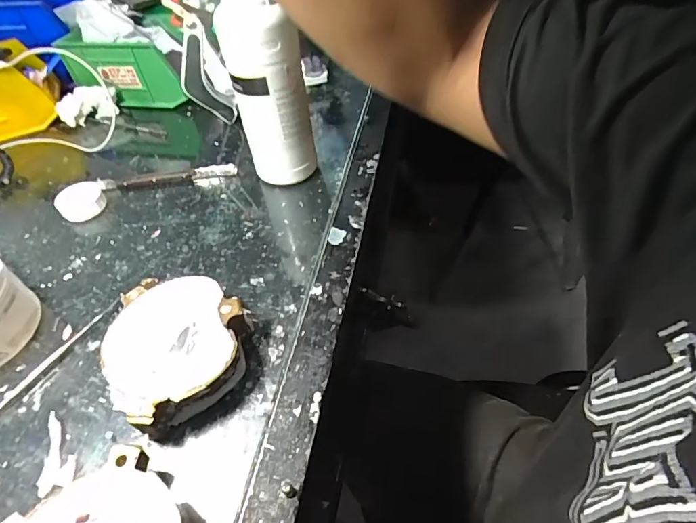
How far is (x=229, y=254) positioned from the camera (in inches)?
15.97

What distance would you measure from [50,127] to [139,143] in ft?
0.363

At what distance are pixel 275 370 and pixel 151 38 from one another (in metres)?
0.522

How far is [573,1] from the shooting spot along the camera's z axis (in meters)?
0.228

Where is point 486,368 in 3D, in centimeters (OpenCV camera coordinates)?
(35.0, 27.0, 109.8)

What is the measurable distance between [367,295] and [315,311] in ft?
0.497

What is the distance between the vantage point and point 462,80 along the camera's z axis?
0.850 ft

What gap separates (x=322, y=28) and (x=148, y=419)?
0.846 ft

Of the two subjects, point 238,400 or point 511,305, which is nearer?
point 238,400

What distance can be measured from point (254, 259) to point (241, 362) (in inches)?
4.53

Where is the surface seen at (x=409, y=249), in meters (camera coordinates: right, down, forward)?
(0.193, -0.037, 1.356)

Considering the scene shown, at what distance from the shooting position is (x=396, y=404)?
1.765ft

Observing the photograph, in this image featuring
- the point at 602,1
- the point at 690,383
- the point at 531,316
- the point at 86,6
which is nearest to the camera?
the point at 690,383

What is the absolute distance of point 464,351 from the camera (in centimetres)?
111.1

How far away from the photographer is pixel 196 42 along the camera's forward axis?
1.547 feet

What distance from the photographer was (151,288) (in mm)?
345

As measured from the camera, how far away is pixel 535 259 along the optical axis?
1376 millimetres

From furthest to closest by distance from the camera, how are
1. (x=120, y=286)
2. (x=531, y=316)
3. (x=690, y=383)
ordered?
(x=531, y=316) → (x=120, y=286) → (x=690, y=383)

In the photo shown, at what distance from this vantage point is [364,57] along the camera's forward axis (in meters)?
0.256

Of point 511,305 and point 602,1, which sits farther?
point 511,305

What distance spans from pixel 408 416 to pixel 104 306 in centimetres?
35.5

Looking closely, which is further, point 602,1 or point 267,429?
point 267,429

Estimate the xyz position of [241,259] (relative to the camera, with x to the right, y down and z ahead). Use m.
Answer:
(-0.098, -0.002, 0.400)
